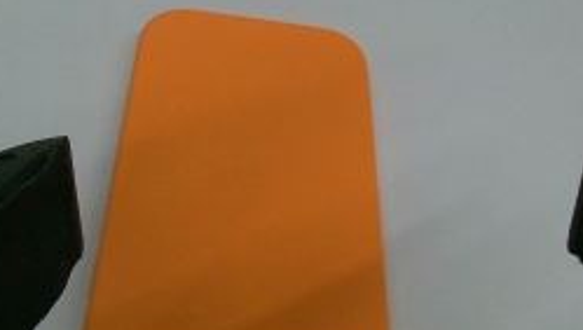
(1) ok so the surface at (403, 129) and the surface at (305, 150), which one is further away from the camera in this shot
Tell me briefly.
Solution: The surface at (403, 129).
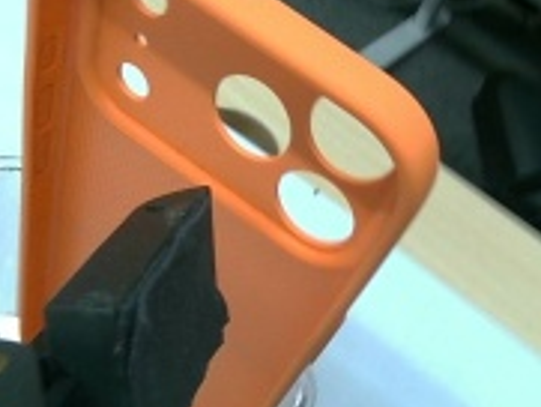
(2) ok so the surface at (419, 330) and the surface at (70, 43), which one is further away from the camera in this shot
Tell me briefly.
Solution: The surface at (419, 330).
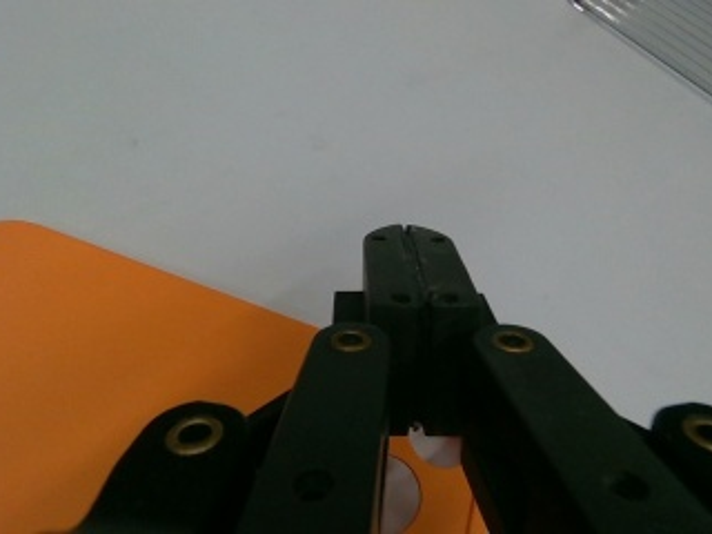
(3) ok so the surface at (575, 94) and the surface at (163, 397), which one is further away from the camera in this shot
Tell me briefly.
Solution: The surface at (575, 94).
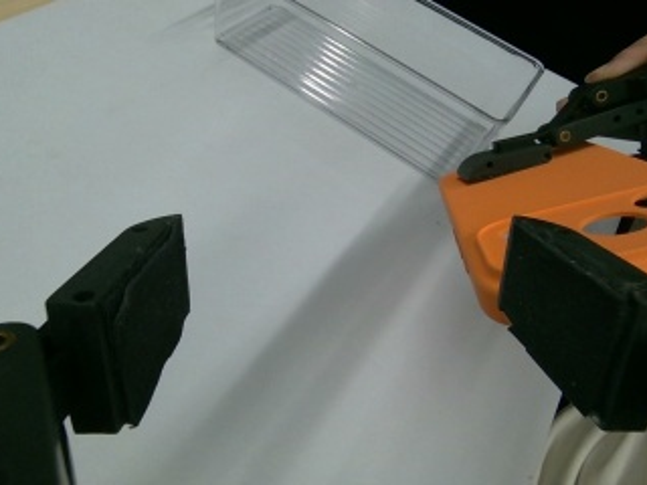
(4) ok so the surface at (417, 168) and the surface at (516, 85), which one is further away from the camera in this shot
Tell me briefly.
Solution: The surface at (516, 85).
